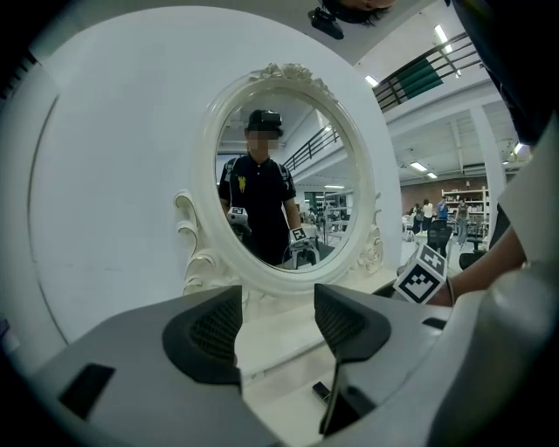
the surface at x=210, y=220 camera distance: 24.6 centimetres
the surface at x=287, y=333 camera distance: 25.3 centimetres
the surface at x=210, y=272 camera distance: 26.1 centimetres
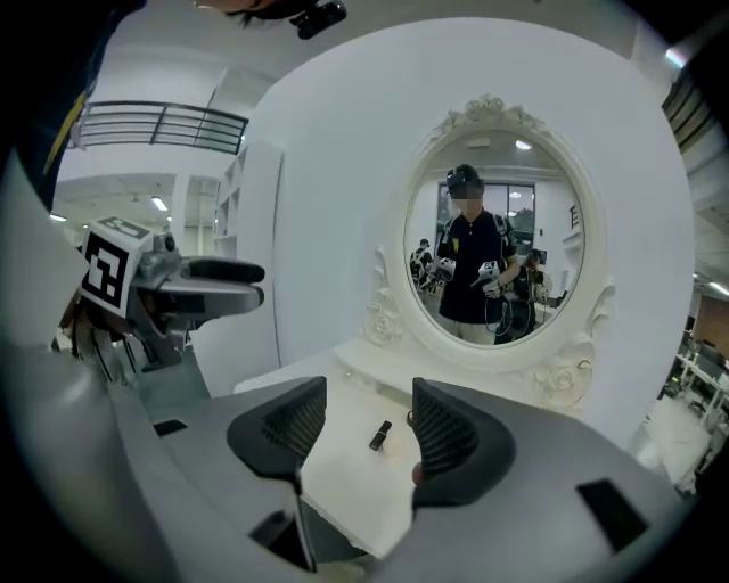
the surface at x=415, y=200 camera distance: 47.2 centimetres
the lipstick at x=381, y=434 camera distance: 33.2 centimetres
the surface at x=396, y=360 camera distance: 50.2 centimetres
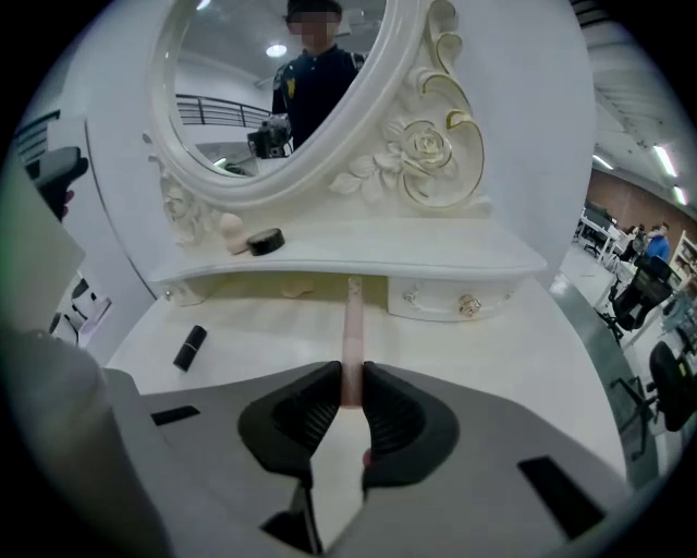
the round dark compact at x=265, y=241 camera distance: 19.6 centimetres
the surface at x=344, y=218 camera distance: 26.2 centimetres
the surface at x=278, y=194 camera distance: 23.0 centimetres
